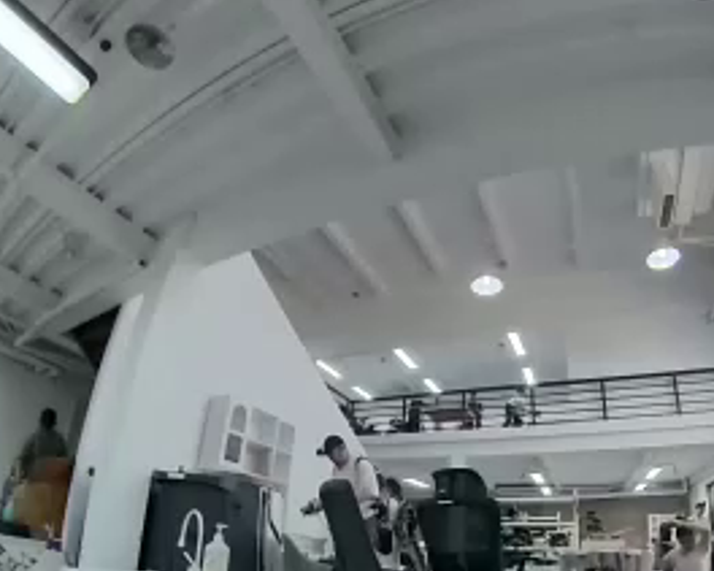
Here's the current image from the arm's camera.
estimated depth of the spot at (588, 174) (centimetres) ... 512
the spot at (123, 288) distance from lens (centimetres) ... 307
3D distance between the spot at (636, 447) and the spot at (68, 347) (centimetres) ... 770
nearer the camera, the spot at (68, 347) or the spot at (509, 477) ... spot at (68, 347)
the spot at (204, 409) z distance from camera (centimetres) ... 338
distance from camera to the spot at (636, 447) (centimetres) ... 499
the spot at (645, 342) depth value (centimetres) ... 574
